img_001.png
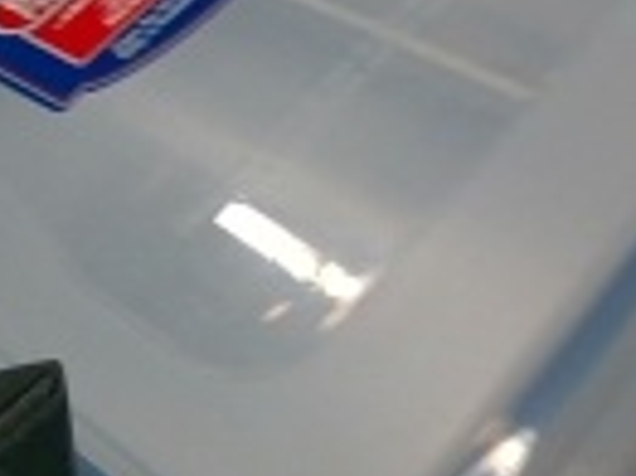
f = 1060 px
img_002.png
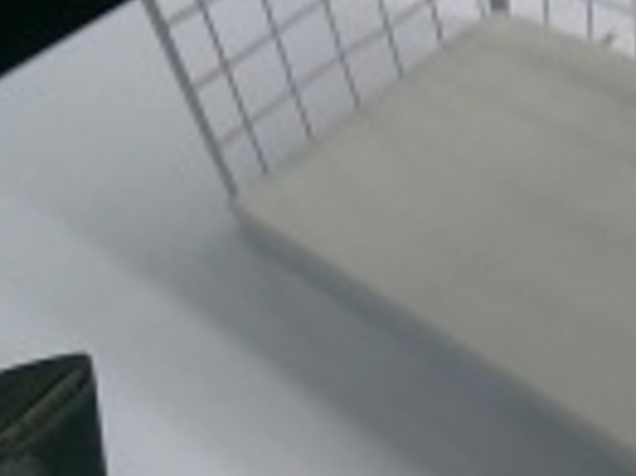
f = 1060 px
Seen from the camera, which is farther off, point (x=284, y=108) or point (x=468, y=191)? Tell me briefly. Point (x=284, y=108).
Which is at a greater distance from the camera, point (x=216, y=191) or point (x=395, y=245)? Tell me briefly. Point (x=216, y=191) is more distant.
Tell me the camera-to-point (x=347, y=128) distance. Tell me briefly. Depth: 0.433m.
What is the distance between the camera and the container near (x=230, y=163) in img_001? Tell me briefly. Its depth is about 0.134m.
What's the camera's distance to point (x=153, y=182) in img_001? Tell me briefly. It's 0.135m away.
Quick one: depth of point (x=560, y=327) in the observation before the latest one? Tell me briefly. About 0.109m.
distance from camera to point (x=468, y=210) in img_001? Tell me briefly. 0.121m.
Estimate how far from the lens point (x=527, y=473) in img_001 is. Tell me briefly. Point (x=527, y=473) in img_001 sits about 0.104m away.
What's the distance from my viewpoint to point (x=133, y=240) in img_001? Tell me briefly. Depth: 0.130m.
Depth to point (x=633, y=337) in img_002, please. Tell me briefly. About 0.313m from the camera.
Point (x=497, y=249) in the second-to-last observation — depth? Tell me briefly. Roughly 0.117m.
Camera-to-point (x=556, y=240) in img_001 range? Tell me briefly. Approximately 0.116m.
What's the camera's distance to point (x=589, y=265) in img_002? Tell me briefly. Roughly 0.341m from the viewpoint.
